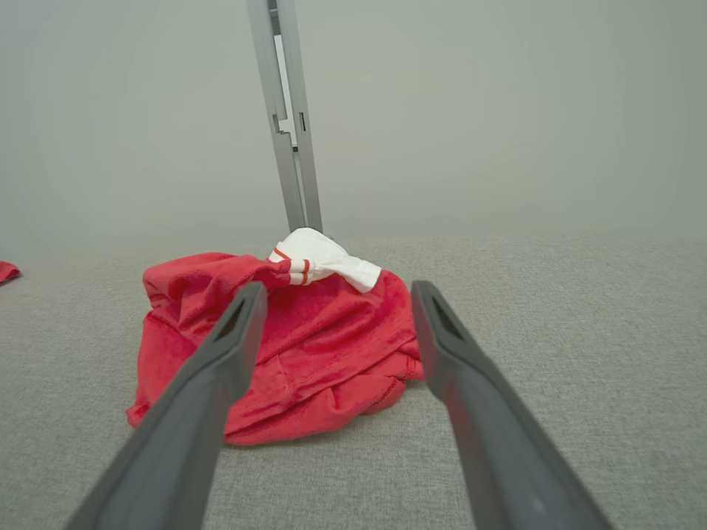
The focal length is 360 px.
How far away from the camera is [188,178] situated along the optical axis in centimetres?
77.4

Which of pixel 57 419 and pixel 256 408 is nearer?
pixel 256 408

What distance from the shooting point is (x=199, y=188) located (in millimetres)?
782

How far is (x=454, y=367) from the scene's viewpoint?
8.2 cm

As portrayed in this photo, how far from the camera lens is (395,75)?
657 millimetres

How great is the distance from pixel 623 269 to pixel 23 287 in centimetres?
69.8

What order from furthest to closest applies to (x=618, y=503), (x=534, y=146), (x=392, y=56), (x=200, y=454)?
(x=534, y=146) > (x=392, y=56) > (x=618, y=503) > (x=200, y=454)

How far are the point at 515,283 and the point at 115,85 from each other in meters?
0.810

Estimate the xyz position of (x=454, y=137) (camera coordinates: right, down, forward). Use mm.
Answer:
(189, -240, 701)

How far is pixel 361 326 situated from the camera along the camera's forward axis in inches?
10.56

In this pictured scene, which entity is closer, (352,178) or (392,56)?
(392,56)

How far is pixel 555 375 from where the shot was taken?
0.841 feet

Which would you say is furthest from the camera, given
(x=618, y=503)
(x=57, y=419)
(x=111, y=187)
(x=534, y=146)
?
(x=111, y=187)

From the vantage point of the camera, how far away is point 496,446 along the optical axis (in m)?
0.064

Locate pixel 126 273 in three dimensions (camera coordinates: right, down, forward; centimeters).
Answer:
(-28.7, 1.1, 43.9)

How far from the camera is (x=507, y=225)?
30.48 inches

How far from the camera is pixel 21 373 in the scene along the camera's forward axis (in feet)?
0.947

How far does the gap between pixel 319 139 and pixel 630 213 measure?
2.057 feet

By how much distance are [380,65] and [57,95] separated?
0.671m

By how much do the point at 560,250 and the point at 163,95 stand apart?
29.17 inches

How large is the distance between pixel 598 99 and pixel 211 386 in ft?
2.634

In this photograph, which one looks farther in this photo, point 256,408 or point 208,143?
point 208,143

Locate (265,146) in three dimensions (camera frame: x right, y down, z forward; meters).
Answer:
(-0.179, -0.243, 0.733)
